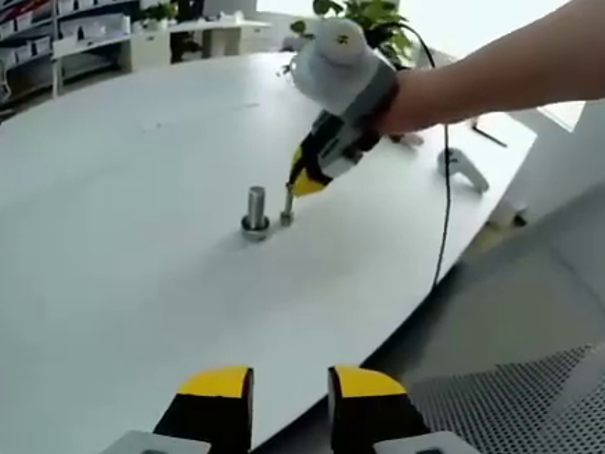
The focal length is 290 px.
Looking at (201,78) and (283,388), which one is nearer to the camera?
(283,388)

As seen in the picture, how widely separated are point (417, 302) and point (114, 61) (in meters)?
5.954

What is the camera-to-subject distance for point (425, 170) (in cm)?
58.0

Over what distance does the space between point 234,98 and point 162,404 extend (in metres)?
0.732

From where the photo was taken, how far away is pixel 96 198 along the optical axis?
0.382 m

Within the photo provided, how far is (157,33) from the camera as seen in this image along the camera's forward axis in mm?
2332

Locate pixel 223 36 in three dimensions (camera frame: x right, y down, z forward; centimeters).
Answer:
(-100.5, -255.3, 323.0)

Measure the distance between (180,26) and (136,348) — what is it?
3.598m

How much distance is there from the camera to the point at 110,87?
0.795m

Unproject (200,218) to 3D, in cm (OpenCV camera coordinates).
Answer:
(-13.8, -1.3, 38.3)

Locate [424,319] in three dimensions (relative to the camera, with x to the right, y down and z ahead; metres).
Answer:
(0.149, 0.110, 0.324)

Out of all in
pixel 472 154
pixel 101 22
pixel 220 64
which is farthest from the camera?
pixel 101 22

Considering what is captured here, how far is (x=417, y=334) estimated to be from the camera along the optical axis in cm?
30.5

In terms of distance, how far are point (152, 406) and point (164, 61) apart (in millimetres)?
3394

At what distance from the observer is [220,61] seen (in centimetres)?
109.7

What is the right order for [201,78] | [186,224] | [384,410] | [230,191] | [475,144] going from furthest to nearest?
1. [201,78]
2. [475,144]
3. [230,191]
4. [186,224]
5. [384,410]

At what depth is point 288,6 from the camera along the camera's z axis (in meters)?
3.199

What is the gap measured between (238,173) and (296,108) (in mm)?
348

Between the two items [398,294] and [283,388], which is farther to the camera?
[398,294]

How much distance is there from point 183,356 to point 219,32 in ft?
13.676

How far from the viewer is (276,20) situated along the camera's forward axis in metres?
3.470

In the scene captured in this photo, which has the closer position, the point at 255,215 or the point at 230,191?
the point at 255,215

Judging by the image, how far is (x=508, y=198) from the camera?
2006 mm
